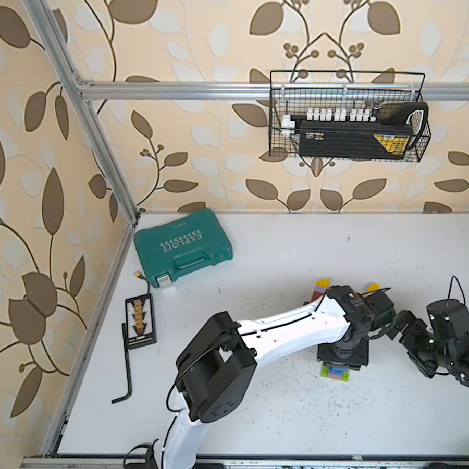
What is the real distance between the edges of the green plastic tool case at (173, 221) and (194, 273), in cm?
18.0
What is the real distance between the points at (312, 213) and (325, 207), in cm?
4.7
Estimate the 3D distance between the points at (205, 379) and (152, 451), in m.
0.246
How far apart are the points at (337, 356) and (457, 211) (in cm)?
76.4
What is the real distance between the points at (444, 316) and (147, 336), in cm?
69.0
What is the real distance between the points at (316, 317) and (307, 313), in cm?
1.7
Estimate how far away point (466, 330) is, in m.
0.644
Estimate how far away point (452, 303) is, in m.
0.671
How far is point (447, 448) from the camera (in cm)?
80.5
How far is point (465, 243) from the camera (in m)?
1.155
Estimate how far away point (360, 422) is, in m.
0.836
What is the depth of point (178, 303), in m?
1.039
